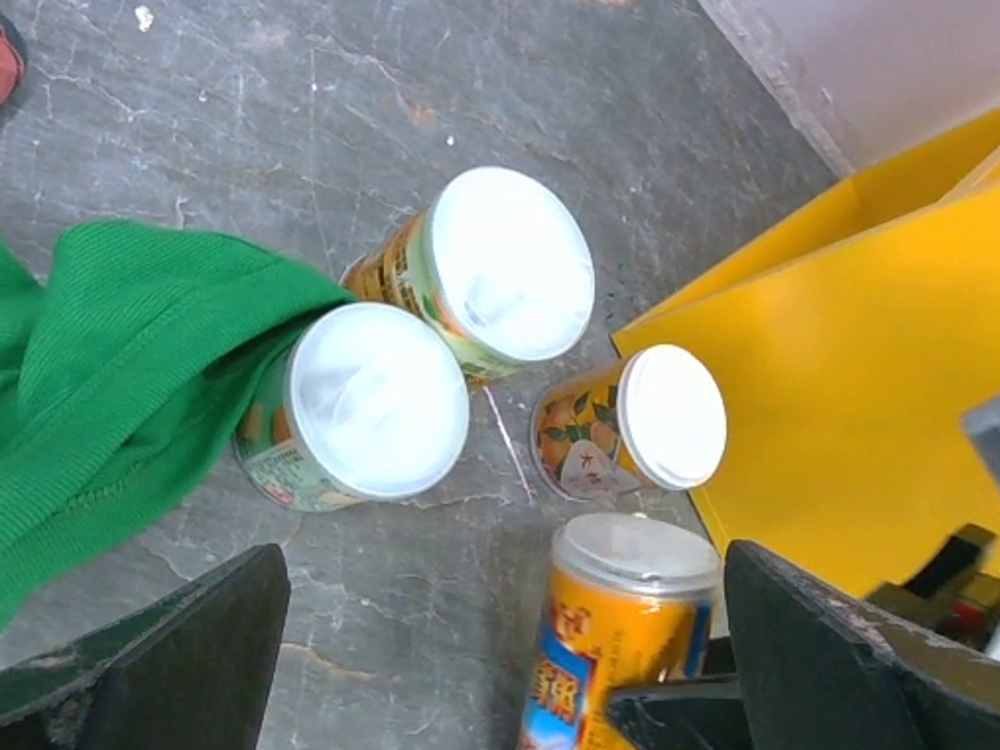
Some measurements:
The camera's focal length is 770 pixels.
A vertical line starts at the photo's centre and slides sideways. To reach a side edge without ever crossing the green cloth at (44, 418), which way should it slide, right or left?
right
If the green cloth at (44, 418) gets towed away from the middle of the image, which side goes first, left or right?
left
